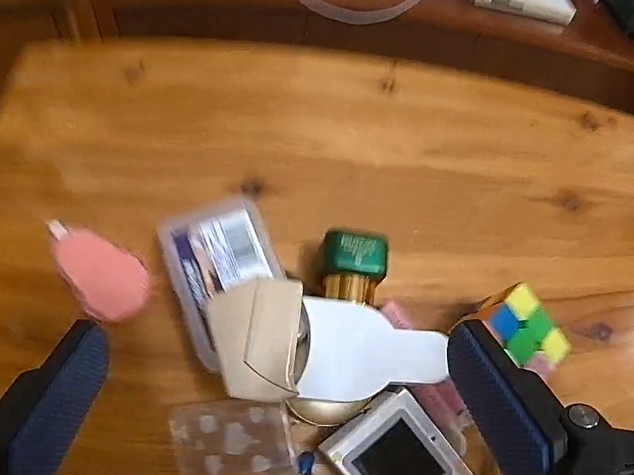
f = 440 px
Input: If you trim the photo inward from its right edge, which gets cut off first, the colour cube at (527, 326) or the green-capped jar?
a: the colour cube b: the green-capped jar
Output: a: the colour cube
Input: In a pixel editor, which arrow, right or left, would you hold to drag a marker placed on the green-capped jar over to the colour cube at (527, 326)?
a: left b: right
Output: b: right
